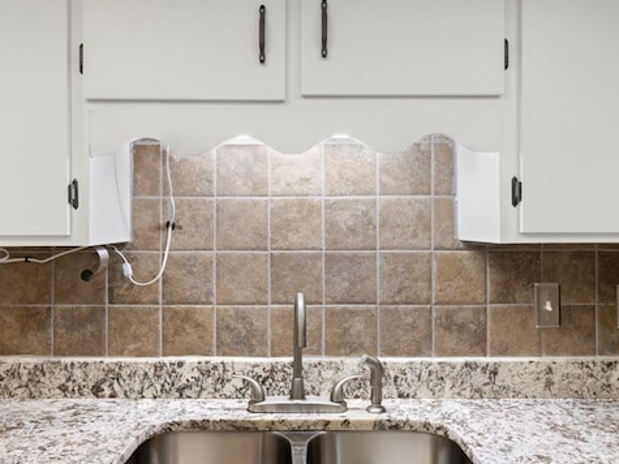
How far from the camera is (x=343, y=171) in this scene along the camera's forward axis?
5.86 ft

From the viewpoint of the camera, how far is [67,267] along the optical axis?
175 cm

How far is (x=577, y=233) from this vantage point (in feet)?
4.88

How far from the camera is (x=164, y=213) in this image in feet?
5.78

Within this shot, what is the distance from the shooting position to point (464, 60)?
4.83ft

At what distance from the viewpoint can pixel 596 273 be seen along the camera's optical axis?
1.81 metres

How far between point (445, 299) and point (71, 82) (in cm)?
116

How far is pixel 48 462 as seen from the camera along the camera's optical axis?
4.09 feet

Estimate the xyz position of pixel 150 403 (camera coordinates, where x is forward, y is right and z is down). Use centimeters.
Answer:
(169, -45, 48)

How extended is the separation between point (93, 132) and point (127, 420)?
73 centimetres

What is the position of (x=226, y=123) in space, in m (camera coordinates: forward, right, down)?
(1.46, -0.20, -0.26)

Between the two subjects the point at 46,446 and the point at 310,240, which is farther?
the point at 310,240

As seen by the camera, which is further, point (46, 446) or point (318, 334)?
point (318, 334)

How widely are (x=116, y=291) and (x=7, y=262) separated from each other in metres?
0.31

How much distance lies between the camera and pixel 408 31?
146cm

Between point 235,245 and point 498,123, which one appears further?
point 235,245

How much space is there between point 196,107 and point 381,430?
95 cm

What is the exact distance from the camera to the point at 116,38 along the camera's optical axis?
1439mm

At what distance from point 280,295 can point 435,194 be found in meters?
0.54

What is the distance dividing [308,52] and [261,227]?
21.2 inches

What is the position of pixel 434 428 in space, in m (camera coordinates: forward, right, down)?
(1.56, 0.32, 0.50)
